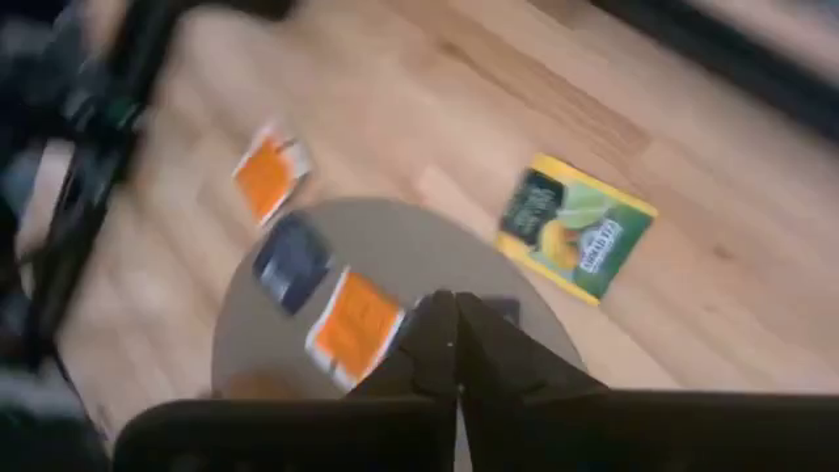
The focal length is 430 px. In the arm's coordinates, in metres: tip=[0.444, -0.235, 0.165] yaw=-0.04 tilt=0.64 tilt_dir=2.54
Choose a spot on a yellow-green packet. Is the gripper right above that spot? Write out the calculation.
Yellow-green packet: at (574, 223)
Going straight down, the gripper lands at: (582, 262)
Gap right in the picture ~ -0.005 m
Gap up in the picture ~ 0.023 m
Picture right, in the arm's axes = (cos(yaw), sin(yaw)) = (cos(-0.04), sin(-0.04)) = (0.999, -0.040)
Picture up, in the arm's axes = (-sin(yaw), cos(yaw)) = (0.040, 0.999)
Move = gap right * picture right + gap up * picture up = -0.005 * (0.999, -0.040) + 0.023 * (0.040, 0.999) = (-0.004, 0.023) m
Target = tip + move = (0.444, -0.235) + (-0.004, 0.023) = (0.440, -0.212) m
Distance to move = sqrt((-0.004)**2 + 0.023**2) = 0.023 m
Lined up (within 0.02 m)? 0.023 >= 0.02, so no
